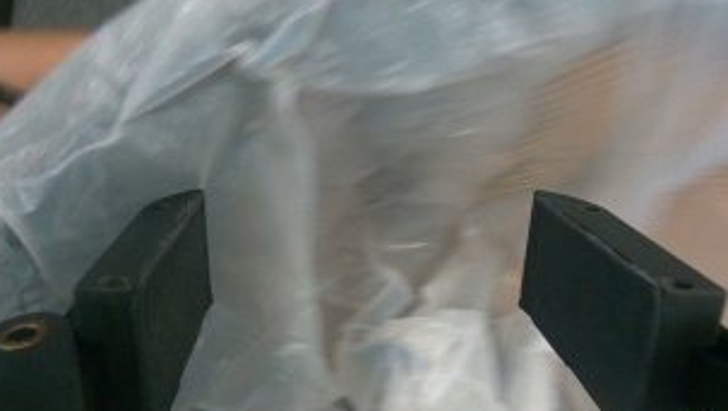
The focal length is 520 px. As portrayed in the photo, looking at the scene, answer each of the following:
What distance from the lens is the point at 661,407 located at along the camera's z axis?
2.98 inches

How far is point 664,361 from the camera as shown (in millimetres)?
74

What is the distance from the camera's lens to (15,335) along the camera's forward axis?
0.061 meters

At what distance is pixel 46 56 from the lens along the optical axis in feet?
1.029

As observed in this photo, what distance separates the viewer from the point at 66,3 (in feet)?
3.912

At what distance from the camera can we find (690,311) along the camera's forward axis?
7.2 cm

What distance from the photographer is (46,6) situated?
1.187m
